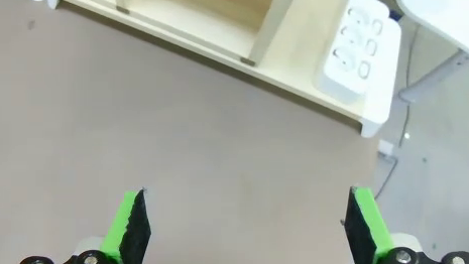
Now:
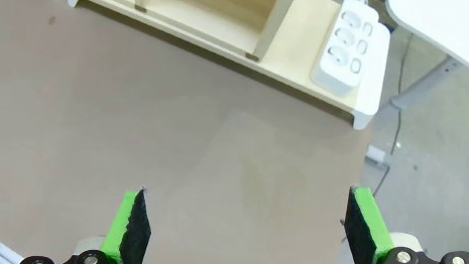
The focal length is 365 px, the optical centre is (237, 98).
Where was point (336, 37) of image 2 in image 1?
[342, 37]
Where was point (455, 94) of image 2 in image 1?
[464, 82]
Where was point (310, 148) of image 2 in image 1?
[313, 160]
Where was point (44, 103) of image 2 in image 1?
[24, 116]
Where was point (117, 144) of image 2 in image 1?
[101, 161]
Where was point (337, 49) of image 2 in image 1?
[343, 51]
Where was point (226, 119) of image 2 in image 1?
[220, 130]
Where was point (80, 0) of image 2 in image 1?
[60, 2]
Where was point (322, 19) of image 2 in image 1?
[326, 16]
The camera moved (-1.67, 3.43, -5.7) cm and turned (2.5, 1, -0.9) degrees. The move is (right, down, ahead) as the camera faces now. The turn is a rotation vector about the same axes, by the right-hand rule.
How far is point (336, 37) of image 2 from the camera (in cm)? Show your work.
In image 1: (342, 37)
Lens distortion: small
Corrected for the turn = (342, 37) rotated by (-2.5, -1, 0.9) degrees = (335, 55)
Parallax in y = 55 − 37 = 18 px
Pixels from centre = 55 − 98 = -43 px
Depth = (focal length × move down − pixels from centre × move ahead) ÷ parallax = (365 × 3.43 − (-43) × (-5.7)) ÷ 18 = (1251.95 − 245.1) ÷ 18 = 1006.85 ÷ 18 = 55.9 cm
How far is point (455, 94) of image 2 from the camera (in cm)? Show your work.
In image 1: (464, 82)
Lens distortion: too large to triangulate
Depth by eye ≈ 188.3 cm
